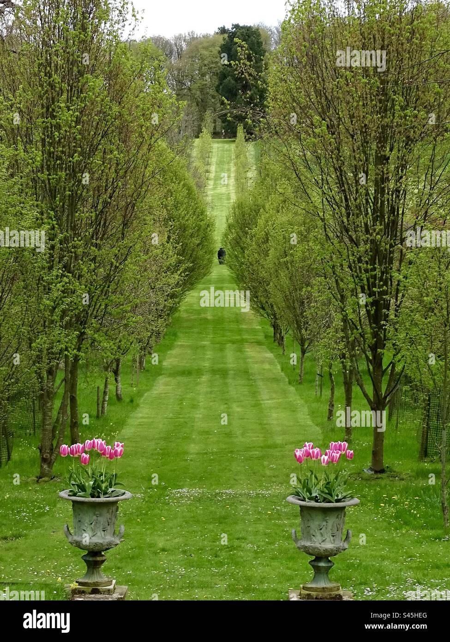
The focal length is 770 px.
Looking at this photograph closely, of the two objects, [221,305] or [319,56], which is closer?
[319,56]

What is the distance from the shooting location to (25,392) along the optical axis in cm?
2402

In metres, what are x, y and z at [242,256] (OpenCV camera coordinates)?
(1.25, -4.60, 55.00)

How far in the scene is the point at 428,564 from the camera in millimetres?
12742

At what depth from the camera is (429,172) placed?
2034 centimetres

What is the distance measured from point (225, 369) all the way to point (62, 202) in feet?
75.5

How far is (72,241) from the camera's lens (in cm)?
2120

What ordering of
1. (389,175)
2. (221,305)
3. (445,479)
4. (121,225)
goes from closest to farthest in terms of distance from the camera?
(445,479), (389,175), (121,225), (221,305)

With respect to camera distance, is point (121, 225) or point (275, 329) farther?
point (275, 329)

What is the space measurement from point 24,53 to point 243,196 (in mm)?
39547

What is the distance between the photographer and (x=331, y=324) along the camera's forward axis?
28.3m

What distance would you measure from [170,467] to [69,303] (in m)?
5.45

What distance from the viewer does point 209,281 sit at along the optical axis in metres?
78.5

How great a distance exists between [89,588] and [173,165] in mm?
38300

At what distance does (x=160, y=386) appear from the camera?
37406 mm

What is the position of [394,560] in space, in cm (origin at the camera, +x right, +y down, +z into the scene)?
(287, 407, 1305)

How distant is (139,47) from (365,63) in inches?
293

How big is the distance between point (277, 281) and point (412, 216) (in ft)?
48.8

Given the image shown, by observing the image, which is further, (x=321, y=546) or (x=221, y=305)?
(x=221, y=305)

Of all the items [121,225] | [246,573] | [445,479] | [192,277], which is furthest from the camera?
[192,277]

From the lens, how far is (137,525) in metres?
15.9

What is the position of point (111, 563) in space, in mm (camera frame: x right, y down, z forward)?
(-1949, 4172, 13266)

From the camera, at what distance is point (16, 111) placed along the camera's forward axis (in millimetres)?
20828
